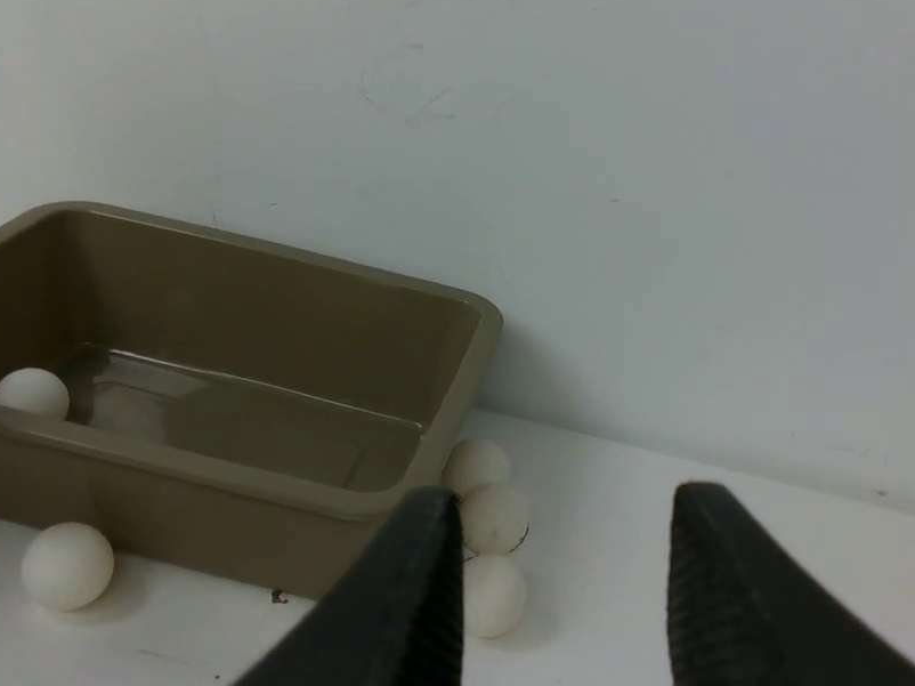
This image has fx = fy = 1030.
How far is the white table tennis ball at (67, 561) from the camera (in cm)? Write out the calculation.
True size ~ 4.0 cm
Edges: (67, 523), (67, 611)
Apparent size = 611 - 523 = 88 px
Distance = focal length * true size / apparent size = 1030 * 4.0 / 88 = 46.8 cm
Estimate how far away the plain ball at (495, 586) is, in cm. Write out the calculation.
True size ~ 3.9 cm
Edges: (495, 556), (495, 637)
Apparent size = 637 - 556 = 81 px
Distance = focal length * true size / apparent size = 1030 * 3.9 / 81 = 49.6 cm
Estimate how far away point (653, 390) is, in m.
0.690
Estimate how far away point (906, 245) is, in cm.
61.3
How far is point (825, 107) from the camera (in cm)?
58.1
